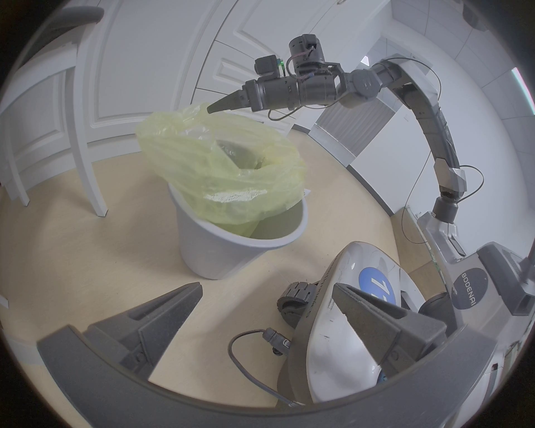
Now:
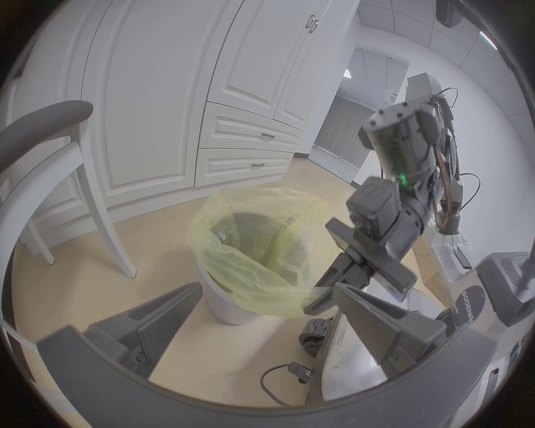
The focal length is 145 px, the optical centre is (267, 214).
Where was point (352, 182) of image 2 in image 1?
[348, 166]
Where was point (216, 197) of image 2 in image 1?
[207, 118]
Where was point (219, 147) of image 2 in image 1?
[218, 91]
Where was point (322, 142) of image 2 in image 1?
[325, 123]
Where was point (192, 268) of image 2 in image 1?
[169, 212]
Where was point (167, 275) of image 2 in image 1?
[140, 216]
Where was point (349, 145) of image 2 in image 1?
[352, 131]
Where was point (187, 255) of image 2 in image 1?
[165, 198]
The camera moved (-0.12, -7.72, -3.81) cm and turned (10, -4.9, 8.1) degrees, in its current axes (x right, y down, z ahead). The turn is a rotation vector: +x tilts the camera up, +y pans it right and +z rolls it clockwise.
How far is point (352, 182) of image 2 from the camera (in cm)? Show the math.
Same point in image 1: (348, 166)
Lens distortion: too large to triangulate
Depth by eye ≈ 219.8 cm
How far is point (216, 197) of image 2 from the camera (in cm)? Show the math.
Same point in image 1: (207, 118)
Lens distortion: too large to triangulate
Depth by eye ≈ 28.4 cm
